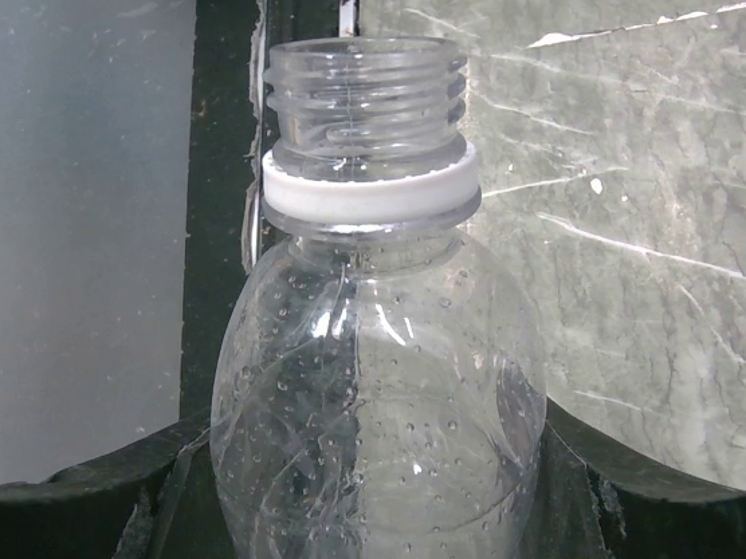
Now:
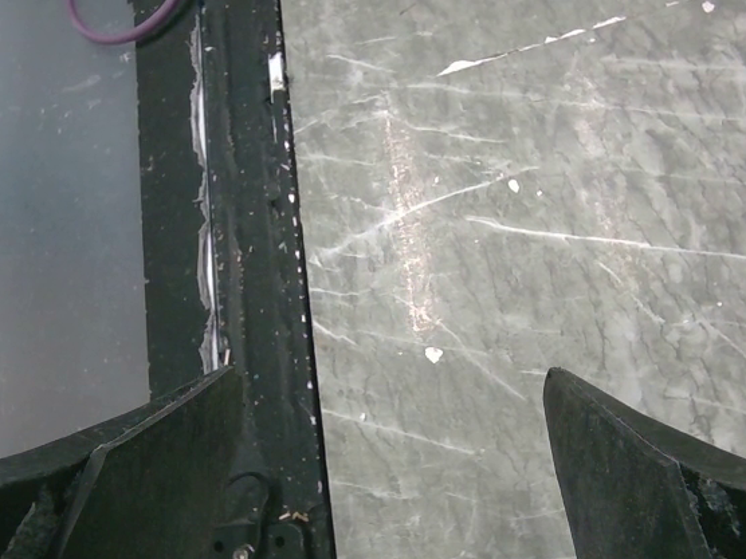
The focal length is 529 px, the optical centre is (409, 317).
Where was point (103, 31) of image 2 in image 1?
out of view
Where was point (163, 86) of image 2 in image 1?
[223, 23]
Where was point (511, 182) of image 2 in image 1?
[594, 182]
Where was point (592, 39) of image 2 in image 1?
[713, 25]
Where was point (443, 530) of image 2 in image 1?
hidden
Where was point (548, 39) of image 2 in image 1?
[661, 19]
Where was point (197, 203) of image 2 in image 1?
[248, 158]
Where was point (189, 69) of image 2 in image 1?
[253, 7]
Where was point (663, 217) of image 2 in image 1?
out of view
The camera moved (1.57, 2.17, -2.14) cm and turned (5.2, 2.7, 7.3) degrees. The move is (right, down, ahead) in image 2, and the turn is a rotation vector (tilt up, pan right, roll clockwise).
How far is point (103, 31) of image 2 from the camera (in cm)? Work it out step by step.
In image 1: out of view, so can't triangulate
Depth ≈ 41.0 cm
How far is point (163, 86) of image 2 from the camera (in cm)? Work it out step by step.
In image 1: (223, 23)
Lens distortion: small
With the camera's turn undone = (223, 23) rotated by (-5.2, -2.7, -7.3) degrees = (171, 104)
Parallax in y = 104 − 86 = 18 px
Pixels from centre = 104 − 317 = -213 px
Depth = (focal length × move down − pixels from centre × move ahead) ÷ parallax = (529 × 2.17 − (-213) × (-2.14)) ÷ 18 = (1147.93 − 455.82) ÷ 18 = 692.11 ÷ 18 = 38.5 cm
